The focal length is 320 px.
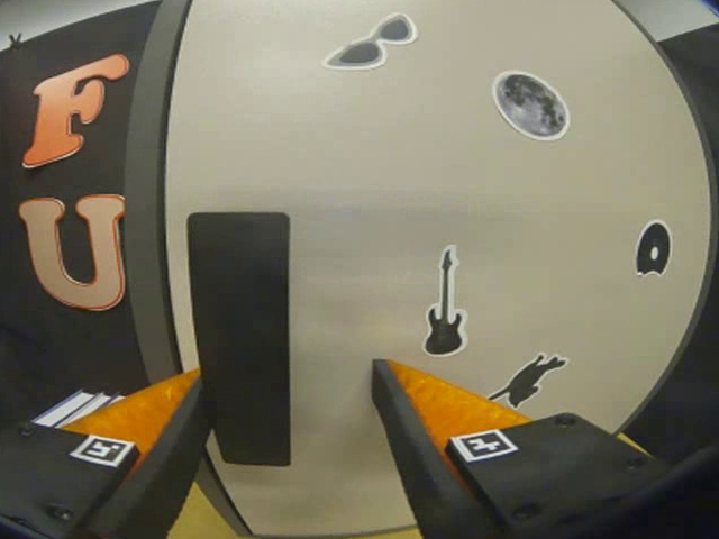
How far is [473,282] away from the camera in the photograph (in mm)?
158

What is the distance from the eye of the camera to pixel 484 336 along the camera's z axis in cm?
16.4

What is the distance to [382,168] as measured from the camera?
5.59 inches

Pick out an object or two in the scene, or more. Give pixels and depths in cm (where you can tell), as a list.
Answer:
- grey moon sticker (529, 106)
- small dark rounded sticker (653, 247)
- cabinet door (401, 197): 14.5 cm
- tall black handle (240, 338)
- black guitar sticker (444, 303): 15.7 cm
- black animal silhouette (529, 378)

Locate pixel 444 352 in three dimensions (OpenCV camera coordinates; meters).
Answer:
(0.047, 0.044, 0.162)

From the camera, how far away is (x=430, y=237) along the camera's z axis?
0.150 meters

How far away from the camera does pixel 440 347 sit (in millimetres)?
161

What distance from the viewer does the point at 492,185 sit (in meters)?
0.151

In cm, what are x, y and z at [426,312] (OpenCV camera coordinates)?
(3.4, 2.2, 15.6)

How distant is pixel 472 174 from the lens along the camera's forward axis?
0.149 metres

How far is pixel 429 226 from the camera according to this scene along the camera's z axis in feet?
0.490
